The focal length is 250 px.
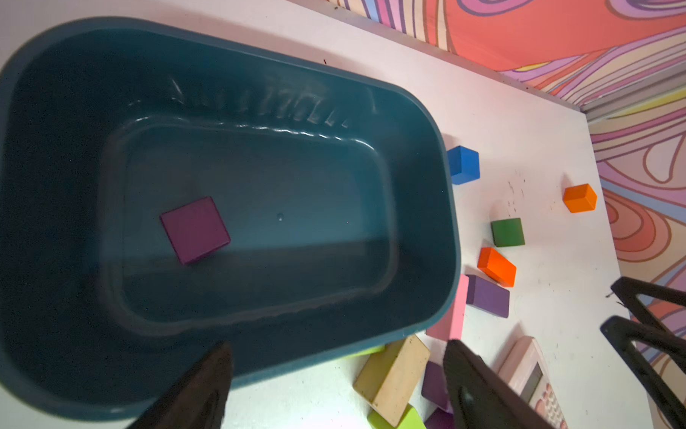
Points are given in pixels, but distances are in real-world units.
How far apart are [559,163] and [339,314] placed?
45.3 cm

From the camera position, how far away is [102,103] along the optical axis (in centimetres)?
13.7

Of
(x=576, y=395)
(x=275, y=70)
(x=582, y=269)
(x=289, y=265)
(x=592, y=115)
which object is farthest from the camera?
(x=592, y=115)

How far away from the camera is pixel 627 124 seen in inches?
20.40

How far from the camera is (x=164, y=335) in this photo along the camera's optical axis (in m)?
0.15

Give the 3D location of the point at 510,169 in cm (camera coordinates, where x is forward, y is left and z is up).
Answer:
(35.6, -23.2, 5.8)

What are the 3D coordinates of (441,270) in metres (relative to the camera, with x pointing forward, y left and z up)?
(0.198, -0.076, -0.041)

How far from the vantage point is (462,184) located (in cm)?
30.4

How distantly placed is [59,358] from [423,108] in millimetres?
243

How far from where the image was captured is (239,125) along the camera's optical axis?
0.19 meters

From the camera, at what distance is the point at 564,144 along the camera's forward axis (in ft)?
1.46

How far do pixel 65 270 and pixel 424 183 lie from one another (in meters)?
0.23

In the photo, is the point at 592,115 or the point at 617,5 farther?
the point at 592,115

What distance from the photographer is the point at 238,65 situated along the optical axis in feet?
0.47

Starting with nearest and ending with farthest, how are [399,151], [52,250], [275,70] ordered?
[52,250] < [275,70] < [399,151]

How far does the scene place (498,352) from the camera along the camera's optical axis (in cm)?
29.2

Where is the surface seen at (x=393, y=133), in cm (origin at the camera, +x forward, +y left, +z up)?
(22.8, -4.5, 6.8)

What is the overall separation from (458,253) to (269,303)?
0.14 meters

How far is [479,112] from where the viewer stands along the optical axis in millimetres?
343

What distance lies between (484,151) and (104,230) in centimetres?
38.4

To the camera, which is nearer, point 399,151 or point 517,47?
point 399,151

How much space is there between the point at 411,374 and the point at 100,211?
0.773ft

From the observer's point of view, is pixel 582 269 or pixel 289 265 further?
pixel 582 269
